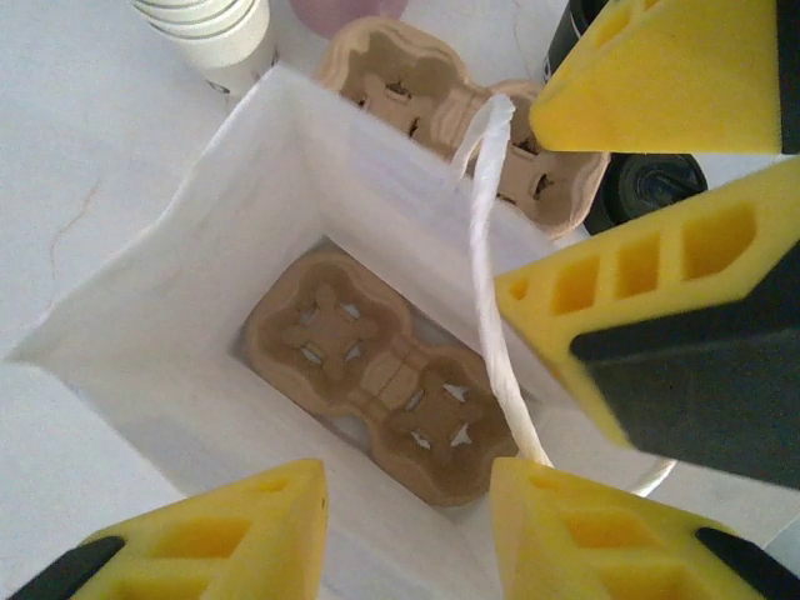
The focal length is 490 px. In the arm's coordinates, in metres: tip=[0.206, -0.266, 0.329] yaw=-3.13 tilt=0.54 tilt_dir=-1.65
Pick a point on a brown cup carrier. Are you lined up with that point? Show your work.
Brown cup carrier: at (375, 375)
Going straight down, the gripper lands at: (390, 378)
Error right in the picture ≈ -0.010 m
Error up in the picture ≈ 0.003 m
Picture right, in the arm's axes = (cos(yaw), sin(yaw)) = (cos(-3.13), sin(-3.13)) = (-1.000, -0.012)
Picture up, in the arm's axes = (-sin(yaw), cos(yaw)) = (0.012, -1.000)
Move = error right · picture right + error up · picture up = -0.010 · (-1.000, -0.012) + 0.003 · (0.012, -1.000) = (0.010, -0.003) m
Goal = tip + move = (0.206, -0.266) + (0.010, -0.003) = (0.216, -0.269) m
Distance to move = √(0.010² + (-0.003)²) = 0.010 m
Lined up (within 0.02 m)? 0.010 < 0.02, so yes
